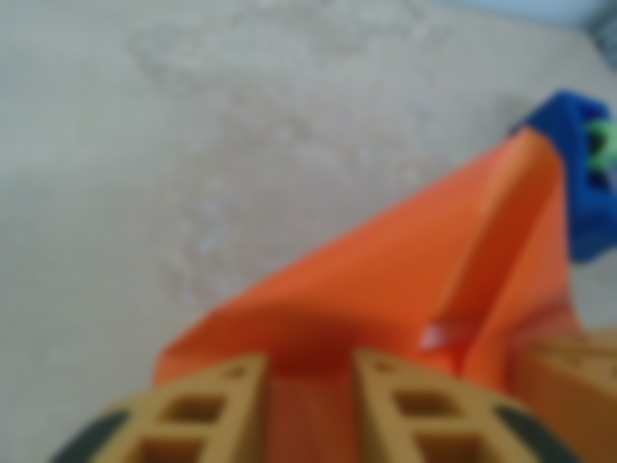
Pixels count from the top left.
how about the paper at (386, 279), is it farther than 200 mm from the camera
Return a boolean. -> False
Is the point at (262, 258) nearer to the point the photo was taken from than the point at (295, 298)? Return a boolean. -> False
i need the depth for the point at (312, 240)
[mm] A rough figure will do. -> 288
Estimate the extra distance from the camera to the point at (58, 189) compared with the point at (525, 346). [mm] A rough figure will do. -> 137
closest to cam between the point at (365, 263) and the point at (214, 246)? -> point at (365, 263)
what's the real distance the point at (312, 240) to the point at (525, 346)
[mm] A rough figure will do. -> 188
